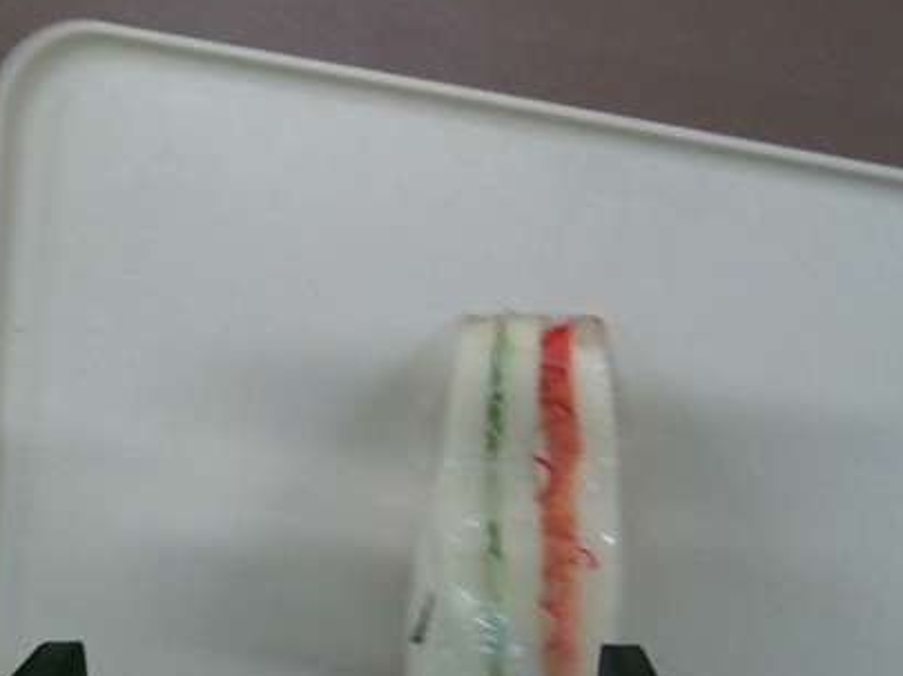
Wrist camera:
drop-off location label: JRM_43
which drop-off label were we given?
JRM_43
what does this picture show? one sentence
A wrapped sandwich with green and orange-red fillings on an off-white tray, with two dark gripper tips at the bottom edge.
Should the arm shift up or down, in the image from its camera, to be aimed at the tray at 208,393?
Up
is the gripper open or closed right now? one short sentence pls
It's open, with the two dark fingertips well apart.
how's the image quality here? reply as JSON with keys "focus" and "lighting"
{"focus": "slightly blurry", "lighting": "dim, soft shadows"}
